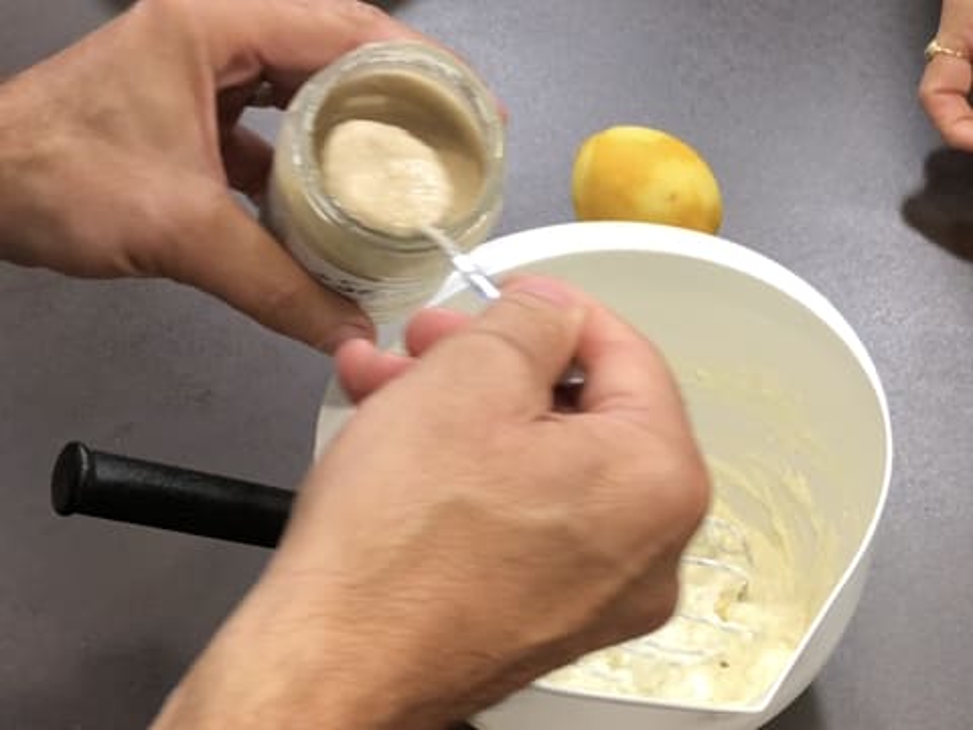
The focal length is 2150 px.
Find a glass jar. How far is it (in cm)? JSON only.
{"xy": [410, 108], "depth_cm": 79.1}
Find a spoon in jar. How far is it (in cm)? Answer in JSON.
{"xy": [491, 295], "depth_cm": 79.0}
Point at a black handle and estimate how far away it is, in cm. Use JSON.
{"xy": [167, 497], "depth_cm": 86.1}
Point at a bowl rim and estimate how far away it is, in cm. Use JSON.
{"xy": [708, 254], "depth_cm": 88.7}
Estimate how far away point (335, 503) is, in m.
0.70
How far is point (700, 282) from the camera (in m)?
0.90
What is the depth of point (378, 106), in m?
0.79
